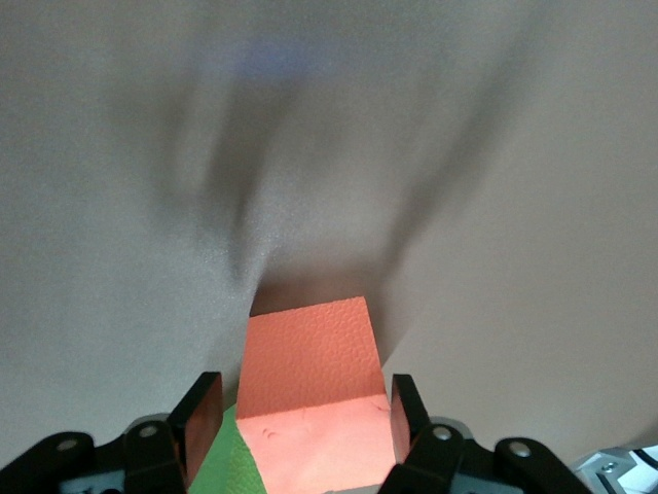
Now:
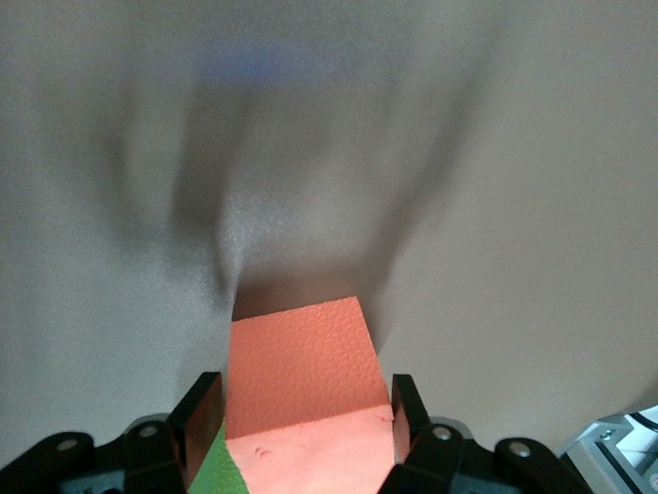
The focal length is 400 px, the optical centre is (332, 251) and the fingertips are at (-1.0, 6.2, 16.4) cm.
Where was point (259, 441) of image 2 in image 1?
[266, 423]
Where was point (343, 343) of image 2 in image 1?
[348, 338]
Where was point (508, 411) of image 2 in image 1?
[511, 429]
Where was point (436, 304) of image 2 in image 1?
[443, 311]
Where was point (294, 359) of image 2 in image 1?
[302, 351]
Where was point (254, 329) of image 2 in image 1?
[268, 324]
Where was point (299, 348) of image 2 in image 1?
[307, 342]
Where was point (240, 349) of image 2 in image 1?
[254, 341]
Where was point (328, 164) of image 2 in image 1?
[353, 159]
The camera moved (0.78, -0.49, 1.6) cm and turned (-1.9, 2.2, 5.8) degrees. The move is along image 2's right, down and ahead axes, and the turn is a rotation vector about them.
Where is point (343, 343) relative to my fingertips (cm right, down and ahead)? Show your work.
Match in image 1: (348, 338)
Lens distortion: small
With the camera's turn undone = (348, 338) rotated by (1.9, -2.2, -5.8) degrees = (341, 323)
Shift in y = 323 - 343 = -20 px
Pixels from centre = 323 - 251 = 72 px
Depth = (focal length × move down - pixels from centre × move ahead) / shift = (400 × (-0.49) - 72 × 1.6) / (-20) = (-196 - 115.2) / (-20) = -311.2 / (-20) = 15.6 cm
Right of the camera = (x - centre x) × depth / focal length = (343 - 332) × 15.6 / 400 = 0.4 cm
Down from the camera = (y - centre y) × depth / focal length = (343 - 251) × 15.6 / 400 = 3.6 cm
Offset = (right, down, depth) - fingertips = (0.4, 3.6, 15.6) - (-1.0, 6.2, 16.4) = (1.4, -2.6, -0.8) cm
Between the fingers? no
